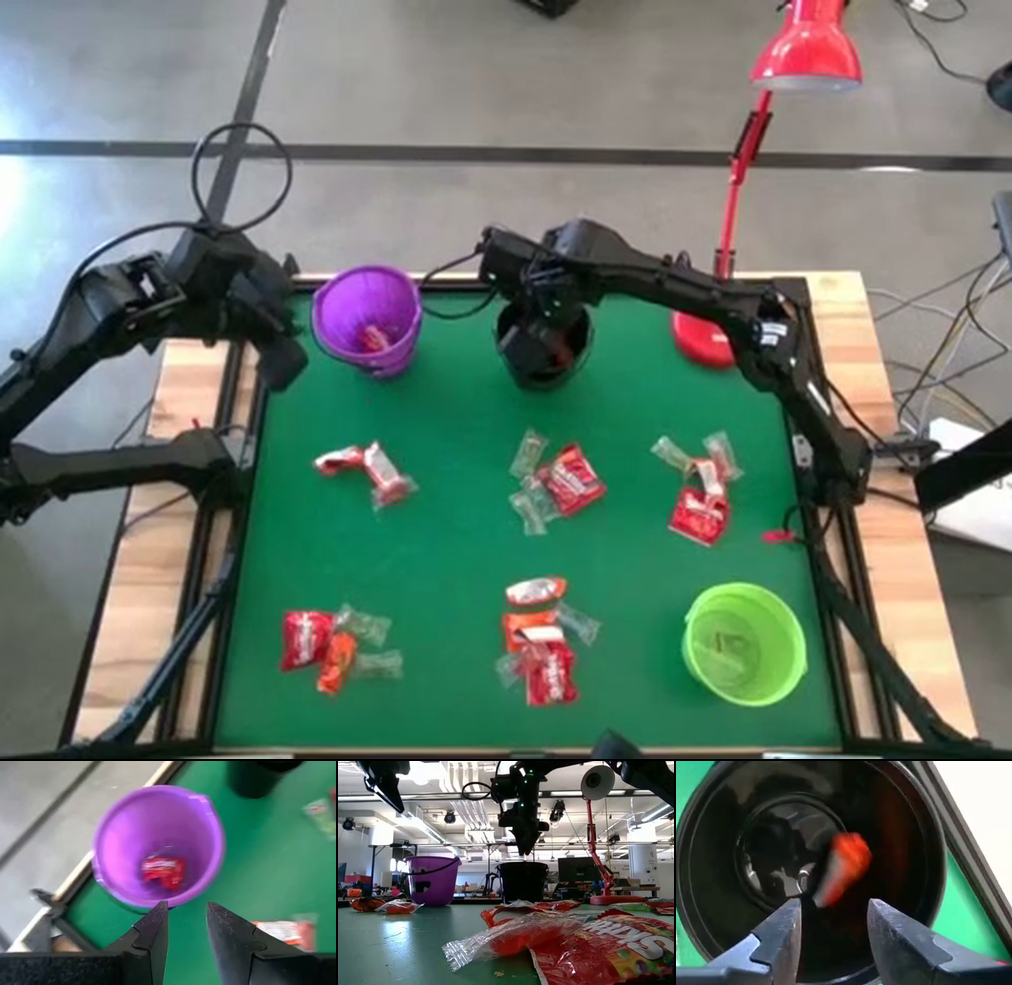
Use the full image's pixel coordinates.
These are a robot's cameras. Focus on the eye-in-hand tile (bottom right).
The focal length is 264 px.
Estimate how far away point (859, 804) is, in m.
0.20
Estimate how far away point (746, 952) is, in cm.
6.4
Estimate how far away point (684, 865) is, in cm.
13.5
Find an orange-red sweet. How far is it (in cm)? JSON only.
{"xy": [843, 867], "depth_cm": 22.5}
